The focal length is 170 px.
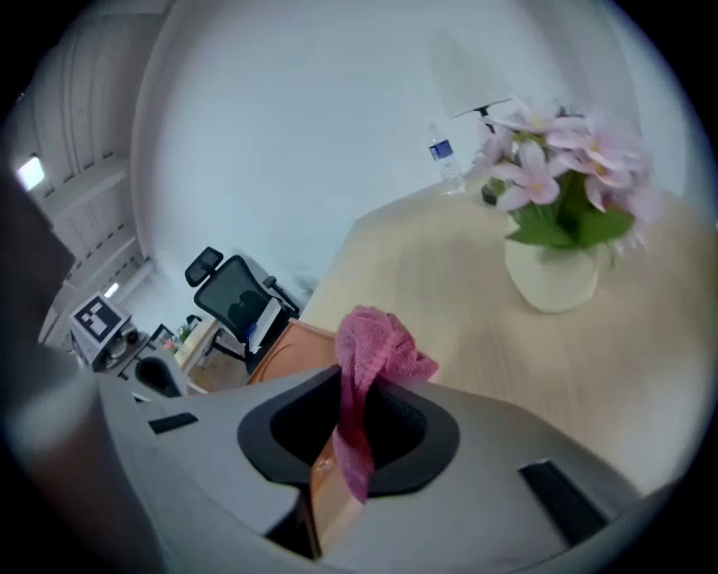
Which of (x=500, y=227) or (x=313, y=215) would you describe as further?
(x=313, y=215)

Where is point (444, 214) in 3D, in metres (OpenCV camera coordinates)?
(0.234, -0.186, 0.395)

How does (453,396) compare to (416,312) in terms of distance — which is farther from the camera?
(416,312)

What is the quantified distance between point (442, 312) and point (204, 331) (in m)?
1.564

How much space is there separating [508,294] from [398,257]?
0.766 ft

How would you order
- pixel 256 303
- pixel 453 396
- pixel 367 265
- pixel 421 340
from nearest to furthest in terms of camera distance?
pixel 453 396 → pixel 421 340 → pixel 367 265 → pixel 256 303

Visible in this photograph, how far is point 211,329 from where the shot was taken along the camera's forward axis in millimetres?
1040

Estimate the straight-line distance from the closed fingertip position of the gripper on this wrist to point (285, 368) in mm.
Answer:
128

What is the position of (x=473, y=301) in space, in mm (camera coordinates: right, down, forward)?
(156, 21, 195)

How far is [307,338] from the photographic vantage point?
212 millimetres

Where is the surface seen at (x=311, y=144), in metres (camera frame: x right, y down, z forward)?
(-0.198, -0.636, 0.616)

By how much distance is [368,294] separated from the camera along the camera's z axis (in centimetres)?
33.3

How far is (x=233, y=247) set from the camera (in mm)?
1232

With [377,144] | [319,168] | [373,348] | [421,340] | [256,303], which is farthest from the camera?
[256,303]

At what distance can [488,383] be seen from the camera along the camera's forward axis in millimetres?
124

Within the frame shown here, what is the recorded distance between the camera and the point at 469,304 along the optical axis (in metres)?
0.196

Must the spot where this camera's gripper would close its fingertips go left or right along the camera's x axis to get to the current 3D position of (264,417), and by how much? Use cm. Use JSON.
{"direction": "left", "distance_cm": 2.7}

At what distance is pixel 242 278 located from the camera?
119.5 cm

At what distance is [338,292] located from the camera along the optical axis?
0.403 m

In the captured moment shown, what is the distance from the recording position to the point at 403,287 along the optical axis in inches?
11.50

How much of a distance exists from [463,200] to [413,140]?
0.361 m

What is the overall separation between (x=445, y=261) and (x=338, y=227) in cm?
71.9

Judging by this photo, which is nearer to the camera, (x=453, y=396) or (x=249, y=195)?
(x=453, y=396)

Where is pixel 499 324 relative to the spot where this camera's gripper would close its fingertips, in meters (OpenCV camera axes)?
(0.171, -0.008, 0.049)

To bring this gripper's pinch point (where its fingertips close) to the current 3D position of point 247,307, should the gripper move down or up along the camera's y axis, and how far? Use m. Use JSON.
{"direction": "down", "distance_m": 0.125}

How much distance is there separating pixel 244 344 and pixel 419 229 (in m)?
1.431

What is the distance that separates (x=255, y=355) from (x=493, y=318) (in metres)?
1.228
